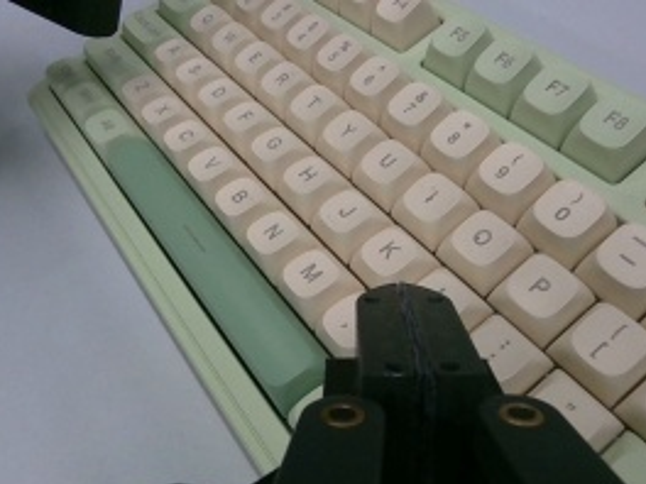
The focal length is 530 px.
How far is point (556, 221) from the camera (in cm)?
12.8
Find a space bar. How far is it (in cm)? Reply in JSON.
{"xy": [277, 348], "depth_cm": 13.2}
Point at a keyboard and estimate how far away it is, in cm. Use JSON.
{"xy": [321, 150], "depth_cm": 16.6}
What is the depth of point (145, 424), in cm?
15.9
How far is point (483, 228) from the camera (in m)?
0.134
